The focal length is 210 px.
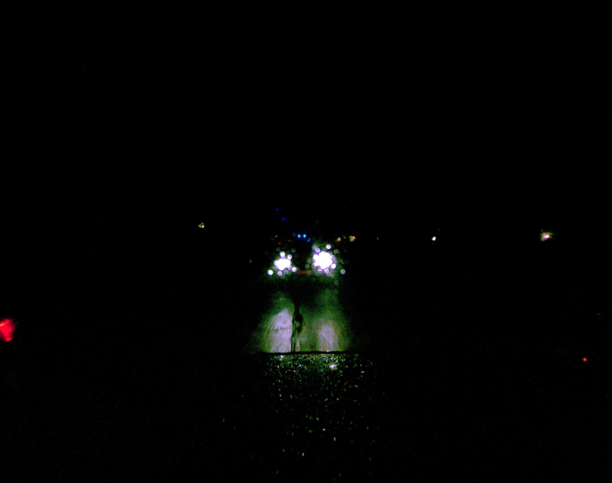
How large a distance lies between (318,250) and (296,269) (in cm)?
199

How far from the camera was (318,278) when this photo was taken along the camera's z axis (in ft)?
24.0

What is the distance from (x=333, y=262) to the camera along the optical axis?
16.1 m

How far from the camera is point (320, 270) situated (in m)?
7.89

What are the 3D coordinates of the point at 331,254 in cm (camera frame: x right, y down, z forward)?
(288, 122, 2501)

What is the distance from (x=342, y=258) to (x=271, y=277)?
35.2 feet

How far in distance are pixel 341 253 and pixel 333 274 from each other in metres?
16.1

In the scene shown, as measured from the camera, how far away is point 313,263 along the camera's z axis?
7.43 metres

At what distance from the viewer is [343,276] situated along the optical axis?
9.83m

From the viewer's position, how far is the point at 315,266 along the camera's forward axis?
7.35 metres

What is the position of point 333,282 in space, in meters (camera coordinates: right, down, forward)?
(1.03, 1.52, 8.54)

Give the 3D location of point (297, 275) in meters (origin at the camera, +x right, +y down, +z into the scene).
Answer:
(-0.33, 1.03, 7.08)

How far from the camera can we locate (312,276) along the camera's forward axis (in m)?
7.30

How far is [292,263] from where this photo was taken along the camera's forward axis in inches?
291

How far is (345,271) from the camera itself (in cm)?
1125
